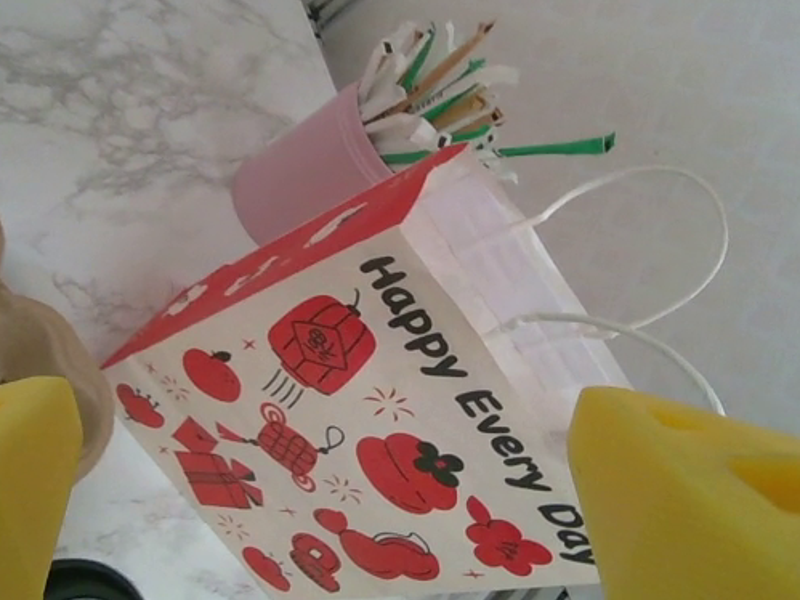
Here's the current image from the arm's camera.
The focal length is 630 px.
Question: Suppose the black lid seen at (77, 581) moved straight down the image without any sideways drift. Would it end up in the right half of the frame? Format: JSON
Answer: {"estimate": "no"}

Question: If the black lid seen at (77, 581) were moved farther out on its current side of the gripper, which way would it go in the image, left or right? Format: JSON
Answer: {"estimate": "left"}

